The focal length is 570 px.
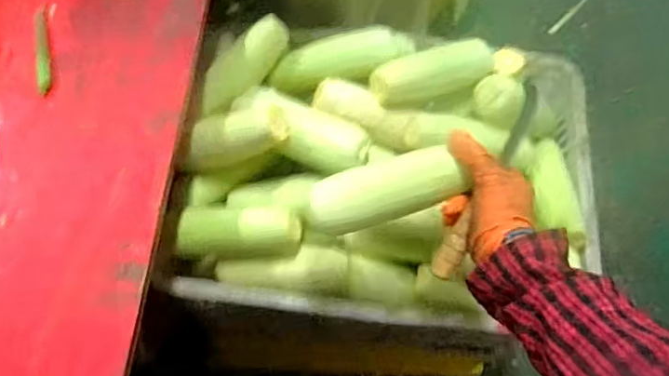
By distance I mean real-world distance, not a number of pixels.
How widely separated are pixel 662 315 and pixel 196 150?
158.4 cm

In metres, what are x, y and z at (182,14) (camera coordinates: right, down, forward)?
(-0.196, -0.224, 0.721)

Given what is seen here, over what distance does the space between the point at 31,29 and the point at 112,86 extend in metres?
0.148

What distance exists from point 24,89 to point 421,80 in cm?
51.8

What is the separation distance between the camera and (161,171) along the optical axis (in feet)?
2.106

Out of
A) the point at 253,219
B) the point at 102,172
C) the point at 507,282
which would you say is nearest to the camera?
the point at 507,282

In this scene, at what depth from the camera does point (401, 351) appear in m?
1.337

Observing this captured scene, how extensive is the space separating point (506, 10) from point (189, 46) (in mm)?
1278

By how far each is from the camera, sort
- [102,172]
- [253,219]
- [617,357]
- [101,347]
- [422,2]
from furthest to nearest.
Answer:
[422,2]
[253,219]
[102,172]
[101,347]
[617,357]

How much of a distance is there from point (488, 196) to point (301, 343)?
88.3 centimetres

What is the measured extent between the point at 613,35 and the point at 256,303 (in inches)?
63.34

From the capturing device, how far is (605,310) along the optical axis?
43.5 centimetres

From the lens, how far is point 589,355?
1.372 ft

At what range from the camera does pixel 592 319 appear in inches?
16.86

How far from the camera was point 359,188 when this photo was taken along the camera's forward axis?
1.949 ft

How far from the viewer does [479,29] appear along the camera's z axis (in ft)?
5.480

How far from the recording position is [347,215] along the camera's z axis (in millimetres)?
596

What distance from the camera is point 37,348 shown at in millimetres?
569

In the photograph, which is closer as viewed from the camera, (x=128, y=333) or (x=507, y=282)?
(x=507, y=282)

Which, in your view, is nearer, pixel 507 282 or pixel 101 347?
pixel 507 282

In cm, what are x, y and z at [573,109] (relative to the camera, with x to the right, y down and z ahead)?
(36.2, -11.9, 87.0)

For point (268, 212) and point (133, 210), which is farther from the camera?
point (268, 212)

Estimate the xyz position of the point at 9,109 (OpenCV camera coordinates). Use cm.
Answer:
(-40.4, -9.8, 69.0)
